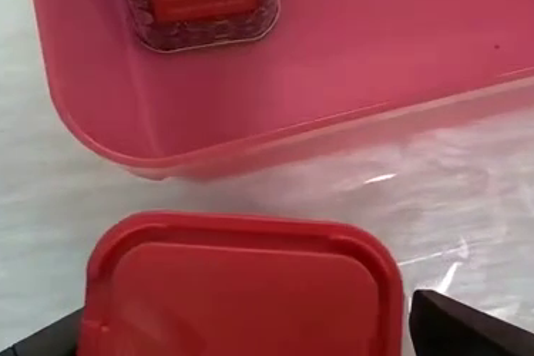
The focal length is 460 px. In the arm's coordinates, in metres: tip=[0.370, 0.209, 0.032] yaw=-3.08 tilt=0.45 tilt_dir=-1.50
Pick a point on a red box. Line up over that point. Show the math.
Red box: at (239, 351)
Spot straight below the gripper: (277, 313)
Offset right in the picture ≈ -0.009 m
Offset up in the picture ≈ -0.002 m
Picture right, in the arm's axes = (cos(yaw), sin(yaw)) = (cos(-3.08), sin(-3.08)) = (-0.998, -0.062)
Picture up, in the arm's axes = (-sin(yaw), cos(yaw)) = (0.062, -0.998)
Move = offset right × picture right + offset up × picture up = -0.009 × (-0.998, -0.062) + (-0.002) × (0.062, -0.998) = (0.009, 0.003) m
Target = tip + move = (0.370, 0.209) + (0.009, 0.003) = (0.379, 0.212) m
Length of the move = √(0.009² + 0.003²) = 0.009 m
Lined up to begin with (within 0.02 m)? 0.009 < 0.02, so yes
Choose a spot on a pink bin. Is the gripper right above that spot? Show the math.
Pink bin: at (375, 71)
Spot straight below the gripper: (277, 313)
Offset right in the picture ≈ 0.037 m
Offset up in the picture ≈ 0.077 m
Picture right, in the arm's axes = (cos(yaw), sin(yaw)) = (cos(-3.08), sin(-3.08)) = (-0.998, -0.062)
Picture up, in the arm's axes = (-sin(yaw), cos(yaw)) = (0.062, -0.998)
Move = offset right × picture right + offset up × picture up = 0.037 × (-0.998, -0.062) + 0.077 × (0.062, -0.998) = (-0.032, -0.079) m
Target = tip + move = (0.370, 0.209) + (-0.032, -0.079) = (0.338, 0.130) m
Length of the move = √((-0.032)² + (-0.079)²) = 0.085 m
Lined up (within 0.02 m)? 0.085 ≥ 0.02, so no
